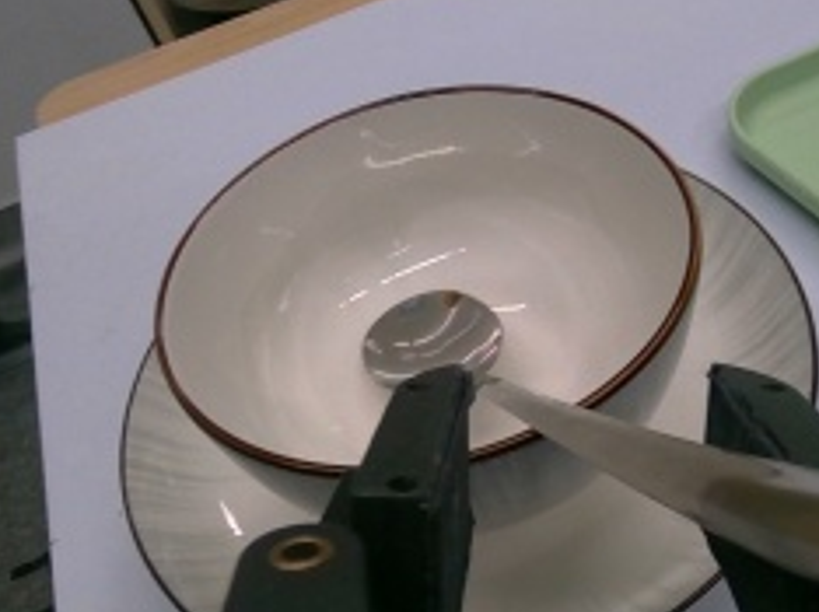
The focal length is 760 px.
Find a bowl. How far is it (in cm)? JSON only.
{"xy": [491, 194], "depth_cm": 19.8}
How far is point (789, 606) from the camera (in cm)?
7.6
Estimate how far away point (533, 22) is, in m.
0.357
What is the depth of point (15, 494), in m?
0.998
